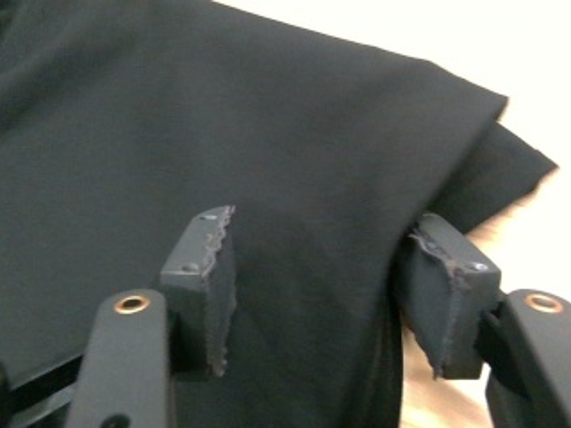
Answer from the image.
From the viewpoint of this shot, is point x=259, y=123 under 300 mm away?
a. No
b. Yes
b

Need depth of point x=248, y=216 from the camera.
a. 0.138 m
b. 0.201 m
a

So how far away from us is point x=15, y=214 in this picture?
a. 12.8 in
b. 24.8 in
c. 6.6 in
c

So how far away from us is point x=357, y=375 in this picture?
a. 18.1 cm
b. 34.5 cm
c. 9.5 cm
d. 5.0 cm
c

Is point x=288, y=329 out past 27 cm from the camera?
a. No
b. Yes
a

